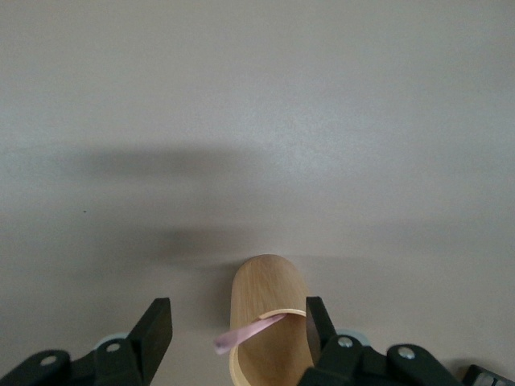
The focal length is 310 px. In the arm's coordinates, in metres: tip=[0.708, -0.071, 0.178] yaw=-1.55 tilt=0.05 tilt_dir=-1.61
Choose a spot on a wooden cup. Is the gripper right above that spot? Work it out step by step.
Wooden cup: at (269, 285)
Going straight down, the gripper lands at: (239, 230)
Offset right in the picture ≈ 0.024 m
Offset up in the picture ≈ -0.029 m
Picture right, in the arm's axes = (cos(yaw), sin(yaw)) = (cos(-1.55), sin(-1.55)) = (0.021, -1.000)
Picture up, in the arm's axes = (-sin(yaw), cos(yaw)) = (1.000, 0.021)
Move = offset right · picture right + offset up · picture up = 0.024 · (0.021, -1.000) + (-0.029) · (1.000, 0.021) = (-0.028, -0.025) m
Target = tip + move = (0.708, -0.071) + (-0.028, -0.025) = (0.680, -0.096) m
Length of the move = √((-0.028)² + (-0.025)²) = 0.038 m
Lined up (within 0.02 m)? 0.038 ≥ 0.02, so no
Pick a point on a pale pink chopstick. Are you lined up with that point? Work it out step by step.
Pale pink chopstick: at (233, 338)
Going straight down, the gripper lands at: (239, 230)
Offset right in the picture ≈ -0.005 m
Offset up in the picture ≈ -0.048 m
Picture right, in the arm's axes = (cos(yaw), sin(yaw)) = (cos(-1.55), sin(-1.55)) = (0.021, -1.000)
Picture up, in the arm's axes = (-sin(yaw), cos(yaw)) = (1.000, 0.021)
Move = offset right · picture right + offset up · picture up = -0.005 · (0.021, -1.000) + (-0.048) · (1.000, 0.021) = (-0.048, 0.004) m
Target = tip + move = (0.708, -0.071) + (-0.048, 0.004) = (0.660, -0.067) m
Length of the move = √((-0.048)² + 0.004²) = 0.048 m
Lined up (within 0.02 m)? 0.048 ≥ 0.02, so no
